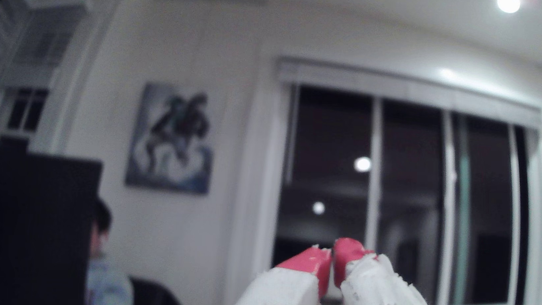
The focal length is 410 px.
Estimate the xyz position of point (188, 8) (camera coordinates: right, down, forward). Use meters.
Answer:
(-0.497, -0.856, 2.223)

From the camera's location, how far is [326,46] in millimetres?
2118

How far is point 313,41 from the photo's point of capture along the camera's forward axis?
6.983ft

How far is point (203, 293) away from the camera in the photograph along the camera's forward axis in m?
1.774

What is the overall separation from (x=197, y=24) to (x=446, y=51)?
1.436 meters

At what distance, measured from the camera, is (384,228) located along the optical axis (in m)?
1.910

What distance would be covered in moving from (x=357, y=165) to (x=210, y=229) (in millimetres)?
785

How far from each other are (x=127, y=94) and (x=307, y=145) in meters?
0.999

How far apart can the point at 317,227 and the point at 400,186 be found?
47.2 cm

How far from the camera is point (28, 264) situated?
766mm

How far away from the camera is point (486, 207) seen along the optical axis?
192.3cm

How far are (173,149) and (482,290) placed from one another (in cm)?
176.7

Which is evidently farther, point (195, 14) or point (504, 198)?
point (195, 14)

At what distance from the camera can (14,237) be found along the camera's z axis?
78.4cm

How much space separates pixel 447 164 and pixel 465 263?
1.774ft

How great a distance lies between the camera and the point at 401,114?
2.071 metres

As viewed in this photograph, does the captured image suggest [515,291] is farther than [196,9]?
No

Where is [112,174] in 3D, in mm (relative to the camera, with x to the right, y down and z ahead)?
(-809, 107, 1936)

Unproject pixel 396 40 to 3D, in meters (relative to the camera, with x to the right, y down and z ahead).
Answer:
(0.695, -0.634, 2.124)

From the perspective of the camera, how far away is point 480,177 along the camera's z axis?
1970 millimetres
